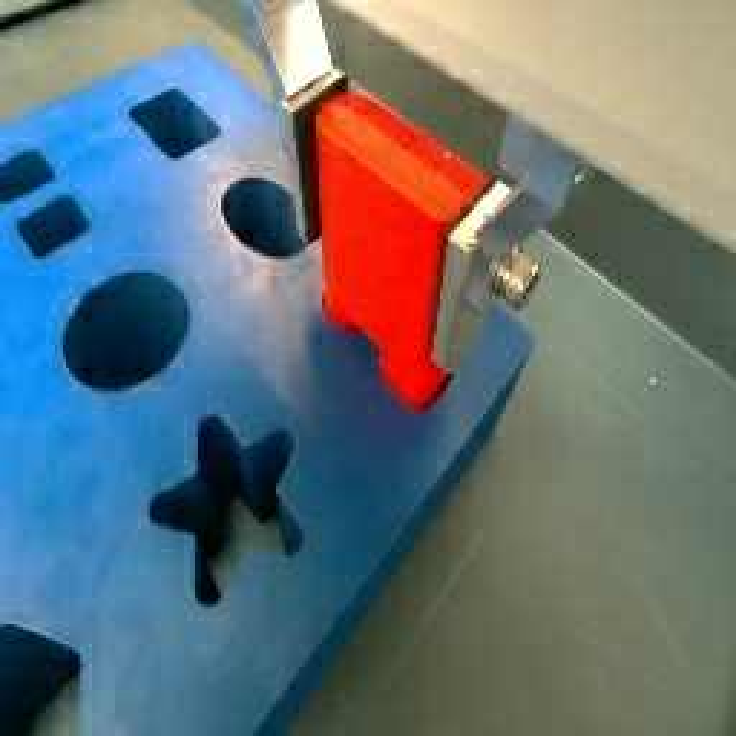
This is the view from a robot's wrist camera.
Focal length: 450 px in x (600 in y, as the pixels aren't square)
distance camera point (516, 53) 7.3 centimetres
what depth is point (219, 478) at 16.9 centimetres
What's the camera depth reading for point (645, 398)? 22.2 centimetres
